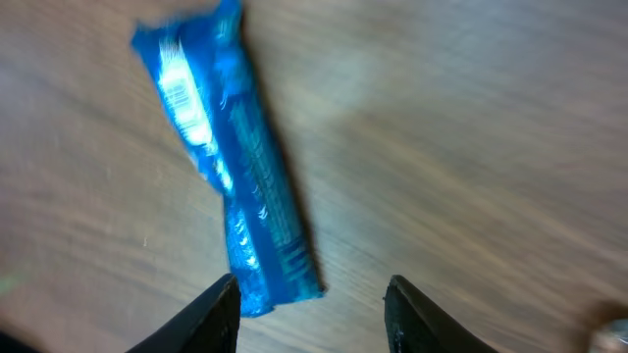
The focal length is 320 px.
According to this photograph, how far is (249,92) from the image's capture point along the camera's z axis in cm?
17.8

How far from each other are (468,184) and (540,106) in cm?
5.2

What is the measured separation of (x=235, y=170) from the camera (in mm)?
182

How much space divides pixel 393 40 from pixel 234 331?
150 mm

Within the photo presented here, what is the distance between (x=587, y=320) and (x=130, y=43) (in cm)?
32.5

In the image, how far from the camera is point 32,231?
0.897ft

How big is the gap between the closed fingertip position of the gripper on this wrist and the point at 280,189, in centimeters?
10.2

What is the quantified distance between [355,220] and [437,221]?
49 mm

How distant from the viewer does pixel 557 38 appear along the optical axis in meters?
0.148

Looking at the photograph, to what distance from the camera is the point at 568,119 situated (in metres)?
0.158

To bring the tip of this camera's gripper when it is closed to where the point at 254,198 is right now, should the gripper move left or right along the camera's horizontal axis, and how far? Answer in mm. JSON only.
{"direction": "left", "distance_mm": 33}

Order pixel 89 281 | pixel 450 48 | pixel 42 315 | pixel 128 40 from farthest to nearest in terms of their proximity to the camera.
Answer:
pixel 42 315, pixel 89 281, pixel 128 40, pixel 450 48

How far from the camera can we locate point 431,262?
200mm

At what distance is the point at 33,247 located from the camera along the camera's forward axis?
11.04 inches

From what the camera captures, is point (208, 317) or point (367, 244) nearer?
point (208, 317)

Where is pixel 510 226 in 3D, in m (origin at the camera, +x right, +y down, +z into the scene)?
(0.115, 0.029, 0.182)

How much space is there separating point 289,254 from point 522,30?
17.1cm

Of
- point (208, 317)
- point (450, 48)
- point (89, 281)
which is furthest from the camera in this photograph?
point (89, 281)

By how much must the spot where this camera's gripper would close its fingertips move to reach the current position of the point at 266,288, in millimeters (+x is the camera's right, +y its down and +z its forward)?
(-28, 37, 106)

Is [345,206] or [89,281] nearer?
[345,206]

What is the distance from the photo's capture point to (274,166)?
189mm

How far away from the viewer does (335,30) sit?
0.167m

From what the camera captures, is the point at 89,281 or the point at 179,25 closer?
the point at 179,25

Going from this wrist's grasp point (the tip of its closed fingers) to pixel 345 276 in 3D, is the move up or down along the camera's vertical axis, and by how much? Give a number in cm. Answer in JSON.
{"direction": "down", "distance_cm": 3.4}

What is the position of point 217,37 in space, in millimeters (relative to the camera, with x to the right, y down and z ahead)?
(-49, -72, 166)

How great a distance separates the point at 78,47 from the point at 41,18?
0.029 m

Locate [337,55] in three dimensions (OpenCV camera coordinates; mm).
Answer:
(14, -65, 171)
